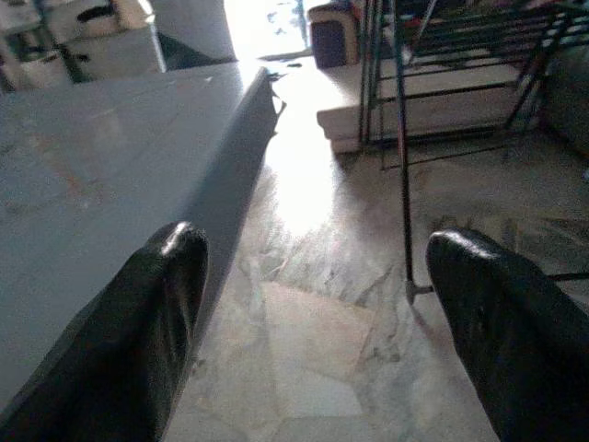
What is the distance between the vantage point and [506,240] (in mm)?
1031

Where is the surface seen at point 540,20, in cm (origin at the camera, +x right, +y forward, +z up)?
(72.4, 108.2, 58.7)

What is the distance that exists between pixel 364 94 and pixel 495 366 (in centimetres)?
131.7

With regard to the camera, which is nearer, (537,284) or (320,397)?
(537,284)

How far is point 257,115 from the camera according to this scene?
11.68 inches

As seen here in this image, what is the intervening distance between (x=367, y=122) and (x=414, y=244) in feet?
1.737

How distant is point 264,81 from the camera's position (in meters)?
0.334

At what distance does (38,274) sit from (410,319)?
0.862m

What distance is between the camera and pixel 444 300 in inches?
3.73

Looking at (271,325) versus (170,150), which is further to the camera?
(271,325)

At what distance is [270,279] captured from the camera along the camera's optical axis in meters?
1.056

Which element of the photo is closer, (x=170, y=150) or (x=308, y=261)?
(x=170, y=150)

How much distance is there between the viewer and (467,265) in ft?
0.269

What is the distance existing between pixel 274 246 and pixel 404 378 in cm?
54.1

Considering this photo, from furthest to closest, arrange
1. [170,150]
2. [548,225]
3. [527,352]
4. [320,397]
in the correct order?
[548,225], [320,397], [170,150], [527,352]

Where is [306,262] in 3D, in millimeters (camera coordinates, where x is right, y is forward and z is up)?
(32, 1087, -124)

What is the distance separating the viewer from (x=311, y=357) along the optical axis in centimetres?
85.5

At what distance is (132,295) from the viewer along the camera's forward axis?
0.065 metres

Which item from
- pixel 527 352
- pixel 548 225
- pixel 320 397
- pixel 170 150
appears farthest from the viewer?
pixel 548 225

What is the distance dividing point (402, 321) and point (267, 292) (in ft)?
1.184

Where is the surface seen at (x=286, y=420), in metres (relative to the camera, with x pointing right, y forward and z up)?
(-0.016, 0.759, -0.409)

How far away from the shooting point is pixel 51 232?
171 millimetres

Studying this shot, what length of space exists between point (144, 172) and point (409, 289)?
2.666ft
